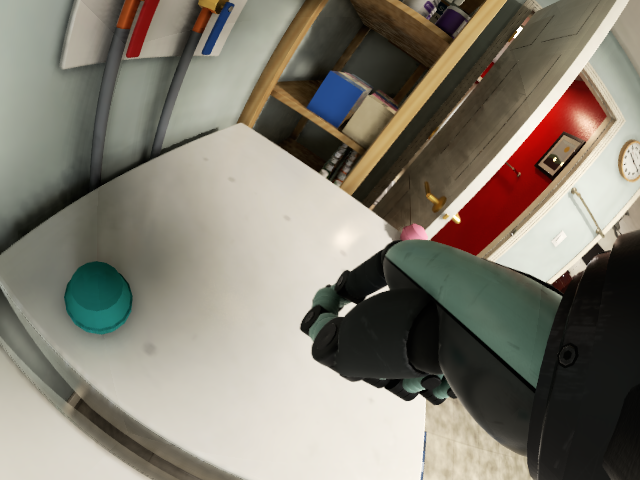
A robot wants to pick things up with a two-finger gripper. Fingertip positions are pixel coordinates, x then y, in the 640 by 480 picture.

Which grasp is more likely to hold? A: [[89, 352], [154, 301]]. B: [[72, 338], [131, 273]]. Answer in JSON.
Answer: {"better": "B", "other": "slips"}

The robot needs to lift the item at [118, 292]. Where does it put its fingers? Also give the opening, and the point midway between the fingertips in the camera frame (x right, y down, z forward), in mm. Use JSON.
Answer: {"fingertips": [[54, 307], [143, 297]], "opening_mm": 87, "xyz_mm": [-190, 54, 189]}

